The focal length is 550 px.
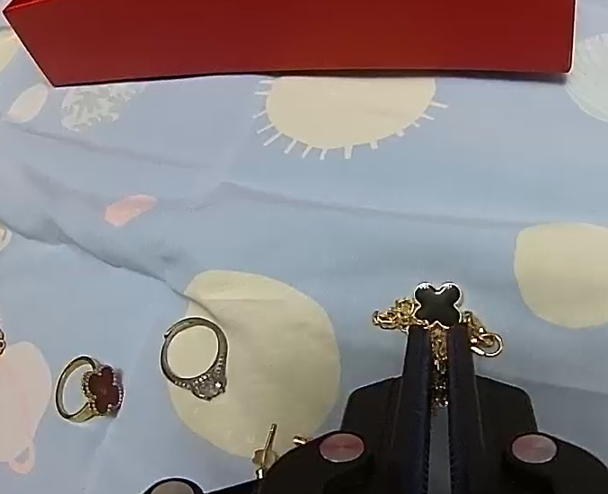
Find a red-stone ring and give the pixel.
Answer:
(92, 391)

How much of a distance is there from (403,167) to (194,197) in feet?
0.23

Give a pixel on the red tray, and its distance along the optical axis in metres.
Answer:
[304, 22], 0.174 metres

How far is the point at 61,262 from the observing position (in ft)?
0.61

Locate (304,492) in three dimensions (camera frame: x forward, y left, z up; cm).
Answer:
(7.4, 0.2, -3.5)

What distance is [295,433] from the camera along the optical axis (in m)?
0.13

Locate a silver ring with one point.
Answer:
(196,359)

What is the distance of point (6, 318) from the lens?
0.18 m

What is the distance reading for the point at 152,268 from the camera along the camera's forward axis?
6.56 inches

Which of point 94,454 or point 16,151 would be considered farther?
point 16,151

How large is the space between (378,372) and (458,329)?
0.94 inches

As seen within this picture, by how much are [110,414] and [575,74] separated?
18.1 centimetres

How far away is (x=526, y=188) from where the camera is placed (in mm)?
146

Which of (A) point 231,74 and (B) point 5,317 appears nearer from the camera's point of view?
(B) point 5,317

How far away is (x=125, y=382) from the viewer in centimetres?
15.2

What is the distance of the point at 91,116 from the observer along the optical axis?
228mm

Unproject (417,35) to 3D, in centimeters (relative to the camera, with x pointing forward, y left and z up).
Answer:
(16.3, -3.4, 6.7)

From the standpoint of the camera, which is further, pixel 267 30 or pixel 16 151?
pixel 16 151

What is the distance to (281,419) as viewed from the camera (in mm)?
133

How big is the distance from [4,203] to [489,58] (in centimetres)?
19.6

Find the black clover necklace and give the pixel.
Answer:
(440, 305)
